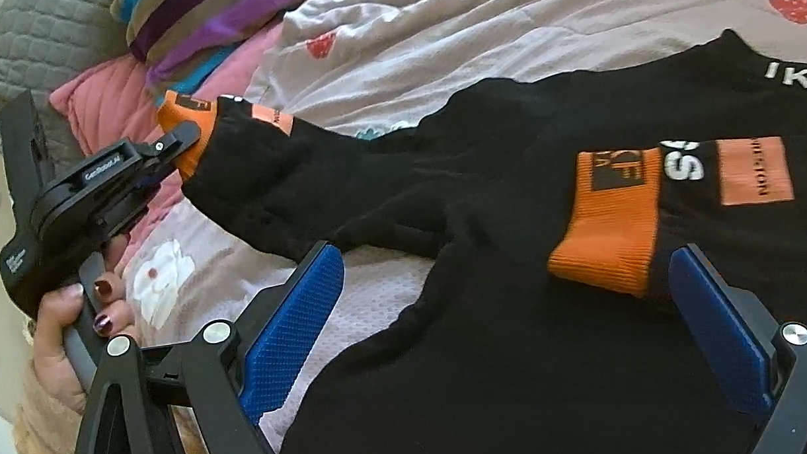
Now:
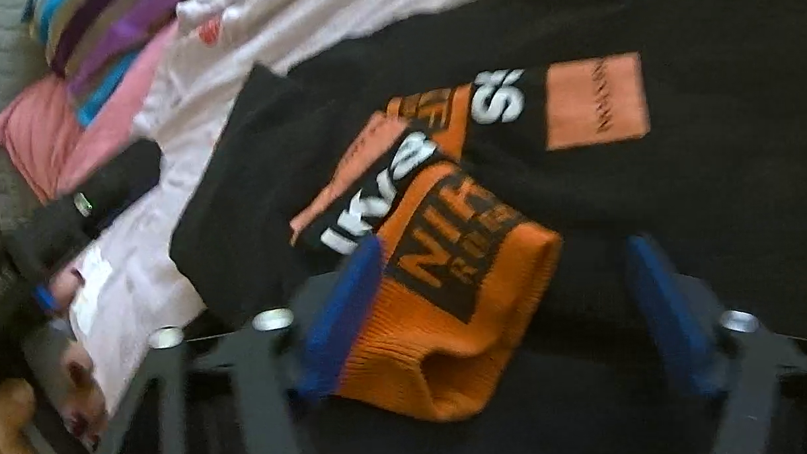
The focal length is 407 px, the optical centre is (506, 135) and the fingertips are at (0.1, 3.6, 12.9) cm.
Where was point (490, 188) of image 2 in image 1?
[680, 231]
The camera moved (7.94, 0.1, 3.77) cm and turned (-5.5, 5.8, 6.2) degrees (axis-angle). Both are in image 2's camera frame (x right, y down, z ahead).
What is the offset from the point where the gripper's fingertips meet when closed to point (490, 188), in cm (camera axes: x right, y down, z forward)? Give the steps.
Match in image 1: (680, 231)
Lens distortion: too large to triangulate
Depth ≈ 15.8 cm
Right of the camera = (x - centre x) * depth / focal length = (490 - 506) * 15.8 / 407 = -0.6 cm
Down from the camera = (y - centre y) * depth / focal length = (188 - 135) * 15.8 / 407 = 2.1 cm
From the fingertips = (right, down, depth) - fingertips = (-0.6, 2.1, 15.8) - (0.1, 3.6, 12.9) = (-0.7, -1.5, 2.9) cm
Is that point where the fingertips would close? no
